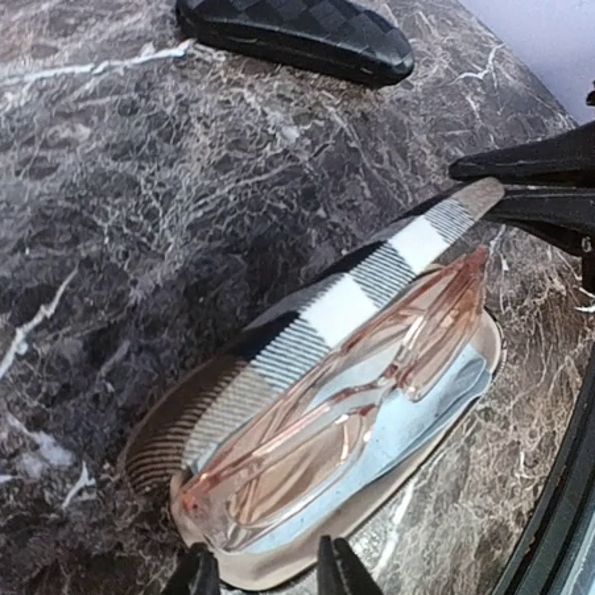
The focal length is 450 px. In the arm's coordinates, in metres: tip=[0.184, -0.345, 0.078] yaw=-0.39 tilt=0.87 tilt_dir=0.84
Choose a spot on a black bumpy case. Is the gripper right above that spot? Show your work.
Black bumpy case: at (337, 38)
Where the gripper would land: (220, 542)
Error right in the image ≈ 0.061 m
Error up in the image ≈ 0.257 m
Image right, in the arm's axes = (cos(yaw), sin(yaw)) = (cos(-0.39), sin(-0.39)) = (0.925, -0.380)
Image up, in the arm's axes = (-sin(yaw), cos(yaw)) = (0.380, 0.925)
Move = error right · image right + error up · image up = 0.061 · (0.925, -0.380) + 0.257 · (0.380, 0.925) = (0.154, 0.215) m
Goal = tip + move = (0.184, -0.345) + (0.154, 0.215) = (0.338, -0.130) m
Length of the move = √(0.154² + 0.215²) = 0.264 m
Lined up (within 0.02 m)? 0.264 ≥ 0.02, so no
